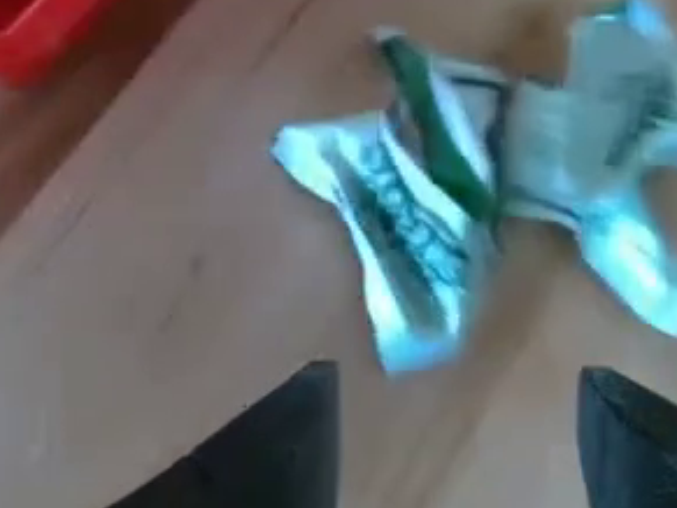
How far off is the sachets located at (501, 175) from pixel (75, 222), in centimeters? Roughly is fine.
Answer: approx. 9 centimetres
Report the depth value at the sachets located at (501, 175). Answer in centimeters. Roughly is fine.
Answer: approx. 16 centimetres
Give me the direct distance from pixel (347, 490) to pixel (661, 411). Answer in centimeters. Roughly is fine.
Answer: approx. 8 centimetres
